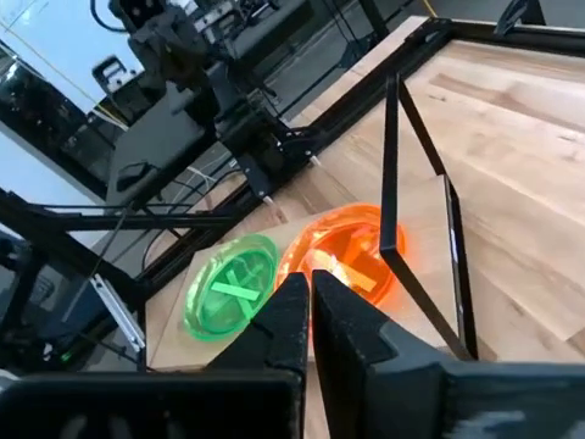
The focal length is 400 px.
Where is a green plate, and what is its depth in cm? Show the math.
Location: (229, 292)
Endpoints: (193, 333), (271, 241)
Apparent size = sqrt((271 - 193)**2 + (333 - 241)**2) = 121 px
Physical size ~ 15.4 cm
Distance from the camera = focal length * physical size / apparent size = 400 * 15.4 / 121 = 50.9 cm
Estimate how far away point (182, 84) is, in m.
0.50
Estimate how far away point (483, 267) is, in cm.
38.5
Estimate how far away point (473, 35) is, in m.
0.62
